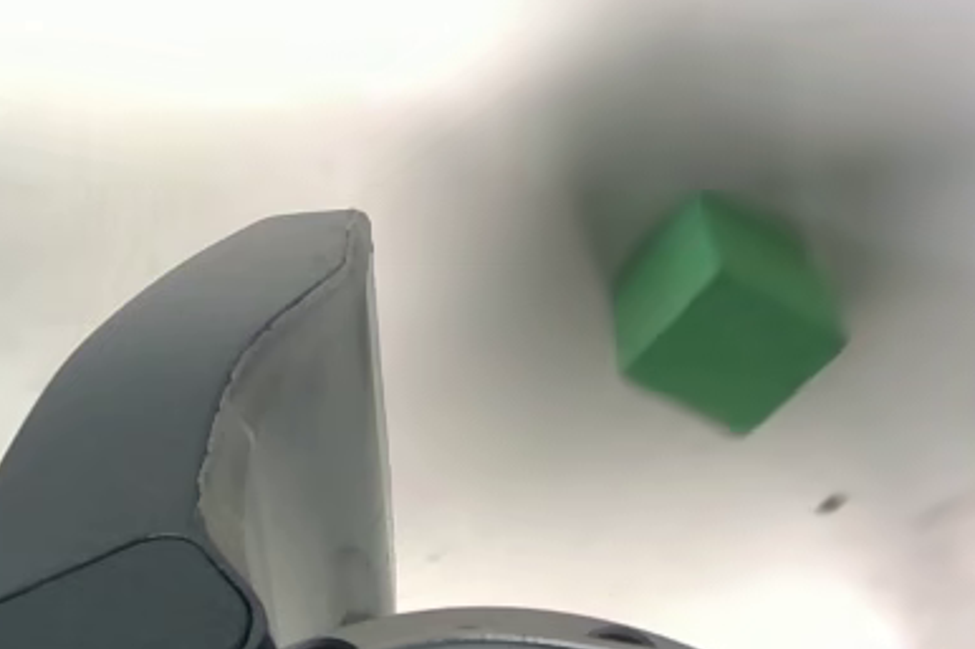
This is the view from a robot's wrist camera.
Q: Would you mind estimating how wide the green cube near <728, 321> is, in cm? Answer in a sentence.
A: The real width of the green cube near <728, 321> is roughly 5.5 cm.
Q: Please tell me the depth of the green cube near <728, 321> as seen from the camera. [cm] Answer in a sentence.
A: The z-distance from the camera to the green cube near <728, 321> is 23.9 cm.
